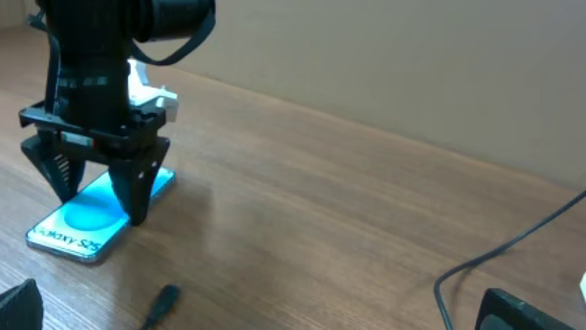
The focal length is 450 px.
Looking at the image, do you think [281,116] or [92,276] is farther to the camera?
[281,116]

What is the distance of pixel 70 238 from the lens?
0.355 meters

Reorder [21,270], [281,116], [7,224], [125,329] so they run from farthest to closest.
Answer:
[281,116], [7,224], [21,270], [125,329]

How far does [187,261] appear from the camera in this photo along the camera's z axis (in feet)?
1.198

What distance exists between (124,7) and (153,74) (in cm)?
44.6

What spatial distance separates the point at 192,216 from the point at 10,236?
0.502 ft

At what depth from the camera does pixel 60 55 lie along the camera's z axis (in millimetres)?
309

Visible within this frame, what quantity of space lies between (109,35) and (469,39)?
1.392ft

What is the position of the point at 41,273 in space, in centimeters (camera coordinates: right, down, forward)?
(-19.0, 8.2, 33.0)

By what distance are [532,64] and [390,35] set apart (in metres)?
0.169

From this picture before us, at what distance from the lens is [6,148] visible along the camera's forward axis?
478mm

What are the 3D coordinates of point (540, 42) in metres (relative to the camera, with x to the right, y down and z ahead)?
(0.277, -0.138, 0.519)

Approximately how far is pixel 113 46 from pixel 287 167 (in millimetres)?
253

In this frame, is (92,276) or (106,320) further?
(92,276)

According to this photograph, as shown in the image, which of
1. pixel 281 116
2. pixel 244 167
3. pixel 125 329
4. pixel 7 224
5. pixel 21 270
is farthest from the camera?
pixel 281 116

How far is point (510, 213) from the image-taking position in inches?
19.36

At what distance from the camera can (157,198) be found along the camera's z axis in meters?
0.433

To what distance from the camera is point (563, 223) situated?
48.5 centimetres

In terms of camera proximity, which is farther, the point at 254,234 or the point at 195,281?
the point at 254,234

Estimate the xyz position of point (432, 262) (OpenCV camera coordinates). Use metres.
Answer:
(0.120, 0.084, 0.405)

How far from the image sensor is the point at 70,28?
0.971 ft

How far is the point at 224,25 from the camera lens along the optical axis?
0.705 m

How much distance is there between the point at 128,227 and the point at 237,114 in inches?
11.09
